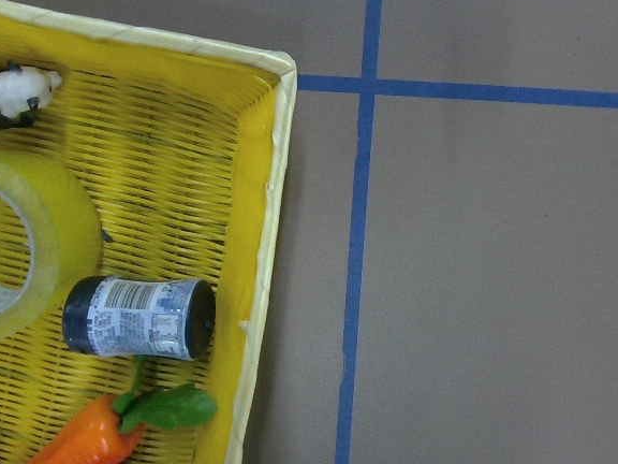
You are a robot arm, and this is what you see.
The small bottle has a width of 43 millimeters.
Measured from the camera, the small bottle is 289 millimeters away.
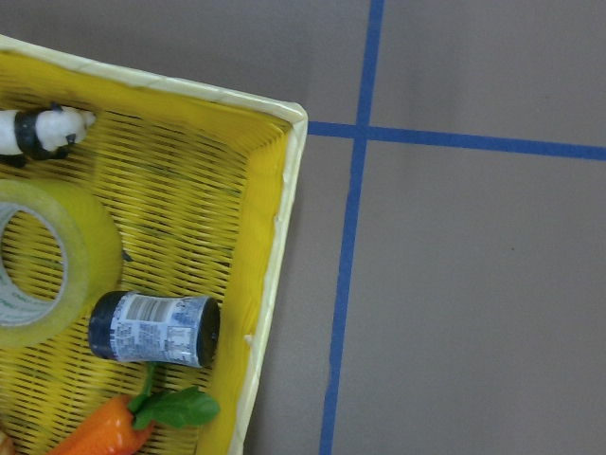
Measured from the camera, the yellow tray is 323 millimeters away.
